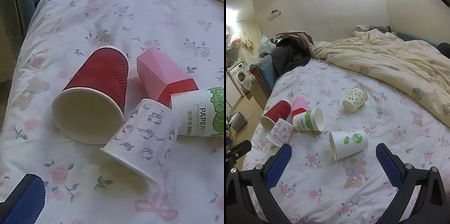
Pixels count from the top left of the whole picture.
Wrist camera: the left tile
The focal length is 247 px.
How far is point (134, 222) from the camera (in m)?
0.237
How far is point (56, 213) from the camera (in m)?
0.228
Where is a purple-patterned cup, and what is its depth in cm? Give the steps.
Position in the image: (141, 140)
Edges: (129, 169), (168, 107)
Apparent size = √((168 - 129)² + (169 - 107)²) = 73 px
True size ≈ 7.3 cm
Depth = focal length × true size / apparent size = 247 × 7.3 / 73 = 24.7 cm
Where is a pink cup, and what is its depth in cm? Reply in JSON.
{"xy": [161, 79], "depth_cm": 30.9}
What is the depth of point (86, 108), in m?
0.266
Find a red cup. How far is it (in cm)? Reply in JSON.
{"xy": [93, 97], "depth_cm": 25.5}
